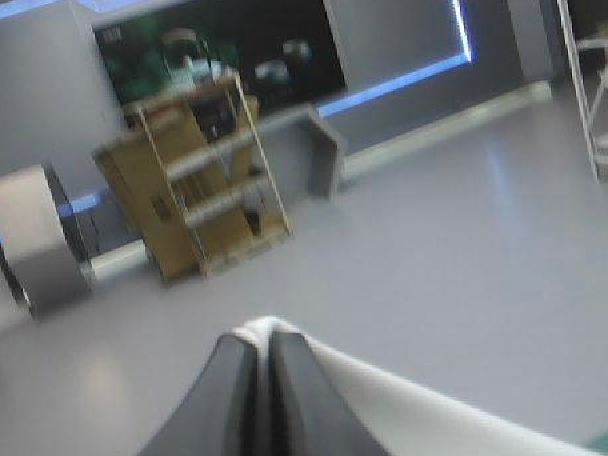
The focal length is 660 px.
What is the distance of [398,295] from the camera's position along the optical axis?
3.136 m

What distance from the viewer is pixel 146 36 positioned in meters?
4.526

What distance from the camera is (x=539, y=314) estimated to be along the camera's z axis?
2.626 metres

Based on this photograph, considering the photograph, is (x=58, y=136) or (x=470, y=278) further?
(x=58, y=136)

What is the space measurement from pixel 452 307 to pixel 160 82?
108.60 inches

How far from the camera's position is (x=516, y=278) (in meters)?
2.944

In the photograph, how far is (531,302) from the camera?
2.729 meters

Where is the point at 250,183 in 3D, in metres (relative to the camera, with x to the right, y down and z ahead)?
(-0.355, -0.294, 4.302)

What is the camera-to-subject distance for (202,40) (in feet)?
15.235

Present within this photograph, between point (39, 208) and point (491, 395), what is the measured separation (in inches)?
126.37

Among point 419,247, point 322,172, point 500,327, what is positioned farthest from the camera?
point 322,172

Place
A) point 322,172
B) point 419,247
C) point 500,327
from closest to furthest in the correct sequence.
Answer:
point 500,327 < point 419,247 < point 322,172

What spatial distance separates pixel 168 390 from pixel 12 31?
2.870 m

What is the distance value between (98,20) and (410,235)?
2.619 m

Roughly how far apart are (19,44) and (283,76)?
73.78 inches

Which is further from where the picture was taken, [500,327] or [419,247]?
[419,247]

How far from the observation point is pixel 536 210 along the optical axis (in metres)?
3.580

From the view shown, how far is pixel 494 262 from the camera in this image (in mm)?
3164

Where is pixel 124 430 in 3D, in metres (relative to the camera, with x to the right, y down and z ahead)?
(-0.765, 0.861, 2.810)

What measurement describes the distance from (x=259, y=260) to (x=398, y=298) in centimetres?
133.6

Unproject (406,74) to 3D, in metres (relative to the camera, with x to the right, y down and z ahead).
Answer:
(0.811, -1.234, 5.300)

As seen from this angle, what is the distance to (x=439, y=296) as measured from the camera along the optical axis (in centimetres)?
299.9

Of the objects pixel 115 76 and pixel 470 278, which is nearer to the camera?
pixel 470 278
